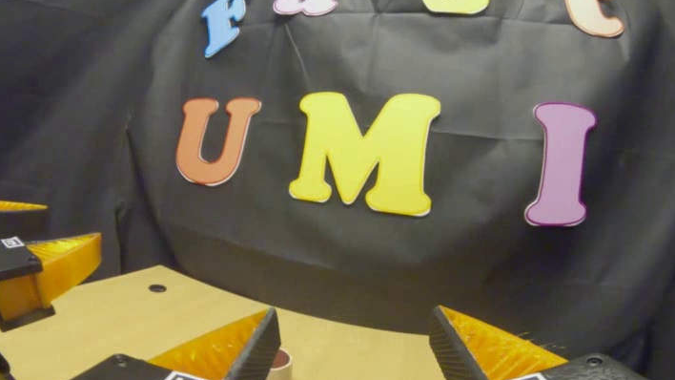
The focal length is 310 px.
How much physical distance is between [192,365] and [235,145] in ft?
2.80

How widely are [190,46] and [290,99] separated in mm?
596

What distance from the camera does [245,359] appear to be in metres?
0.09

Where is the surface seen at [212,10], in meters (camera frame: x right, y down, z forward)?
(-0.525, -0.806, 0.954)

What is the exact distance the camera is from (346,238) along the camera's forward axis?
72.7 centimetres

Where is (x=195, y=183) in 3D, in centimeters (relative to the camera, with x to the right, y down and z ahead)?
(-45.5, -2.0, 90.5)

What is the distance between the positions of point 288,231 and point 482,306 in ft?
1.76

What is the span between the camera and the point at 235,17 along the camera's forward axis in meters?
0.90

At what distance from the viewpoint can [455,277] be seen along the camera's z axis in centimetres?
63.6

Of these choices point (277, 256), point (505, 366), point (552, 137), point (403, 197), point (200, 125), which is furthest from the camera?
point (200, 125)

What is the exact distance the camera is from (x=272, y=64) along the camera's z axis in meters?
0.85

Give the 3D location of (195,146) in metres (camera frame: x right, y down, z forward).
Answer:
(-0.465, -0.156, 0.912)

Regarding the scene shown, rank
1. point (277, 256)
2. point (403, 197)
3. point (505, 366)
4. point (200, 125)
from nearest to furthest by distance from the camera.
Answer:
point (505, 366) → point (403, 197) → point (277, 256) → point (200, 125)

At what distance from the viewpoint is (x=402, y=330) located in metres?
0.70

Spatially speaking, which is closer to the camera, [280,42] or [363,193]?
[363,193]

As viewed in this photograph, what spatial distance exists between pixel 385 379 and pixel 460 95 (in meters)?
0.72

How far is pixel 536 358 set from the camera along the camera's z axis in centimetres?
7.7

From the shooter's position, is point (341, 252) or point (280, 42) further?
point (280, 42)

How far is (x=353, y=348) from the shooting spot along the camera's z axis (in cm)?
61.9

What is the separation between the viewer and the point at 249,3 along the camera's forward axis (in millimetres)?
894

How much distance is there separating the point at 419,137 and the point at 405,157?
0.06 metres

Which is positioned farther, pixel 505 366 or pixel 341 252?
pixel 341 252

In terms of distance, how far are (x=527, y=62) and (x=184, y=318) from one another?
1109mm
